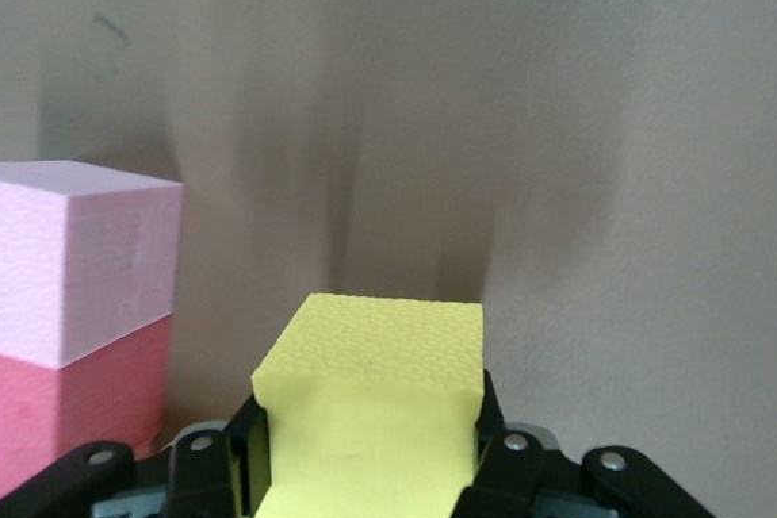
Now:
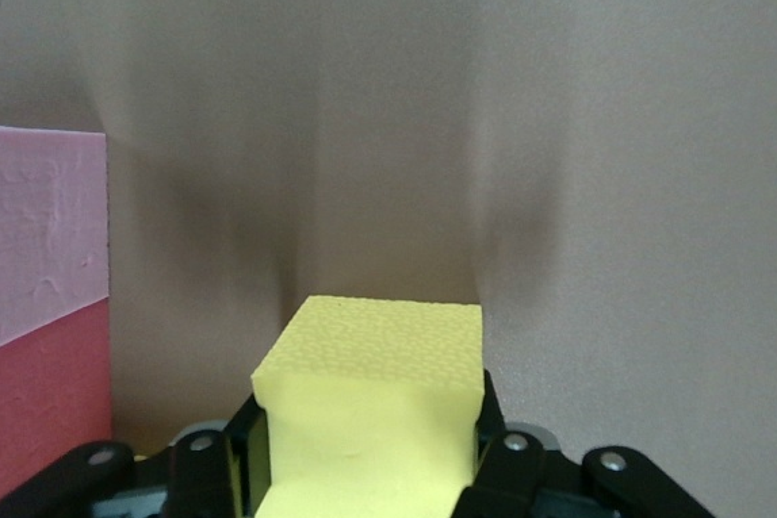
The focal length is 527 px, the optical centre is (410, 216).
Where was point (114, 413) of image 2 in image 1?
[165, 406]
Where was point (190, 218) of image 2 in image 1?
[241, 260]
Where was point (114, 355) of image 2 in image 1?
[170, 360]
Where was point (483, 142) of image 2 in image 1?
[490, 232]
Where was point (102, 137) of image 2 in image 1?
[180, 187]
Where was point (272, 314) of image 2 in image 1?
hidden
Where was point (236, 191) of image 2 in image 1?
[280, 244]
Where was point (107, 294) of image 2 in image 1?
[170, 311]
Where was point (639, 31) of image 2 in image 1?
[638, 154]
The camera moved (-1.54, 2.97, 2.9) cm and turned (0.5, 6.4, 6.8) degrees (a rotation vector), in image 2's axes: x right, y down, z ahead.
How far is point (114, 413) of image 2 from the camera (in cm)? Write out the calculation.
In image 1: (165, 406)
Lens distortion: small
Without the rotation = (165, 406) rotated by (-0.5, -6.4, -6.8) degrees = (115, 456)
Disparity in y = 456 - 413 = 43 px
Pixels from centre = 456 - 216 = 240 px
Depth = (focal length * move down - pixels from centre * move ahead) / disparity = (527 * 2.97 - 240 * 2.9) / 43 = (1565.19 - 696) / 43 = 869.19 / 43 = 20.2 cm
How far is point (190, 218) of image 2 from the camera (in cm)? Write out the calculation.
In image 1: (241, 260)
Lens distortion: small
Without the rotation = (241, 260) rotated by (-0.5, -6.4, -6.8) degrees = (180, 291)
Disparity in y = 291 - 218 = 73 px
Pixels from centre = 291 - 216 = 75 px
Depth = (focal length * move down - pixels from centre * move ahead) / disparity = (527 * 2.97 - 75 * 2.9) / 73 = (1565.19 - 217.5) / 73 = 1347.69 / 73 = 18.5 cm
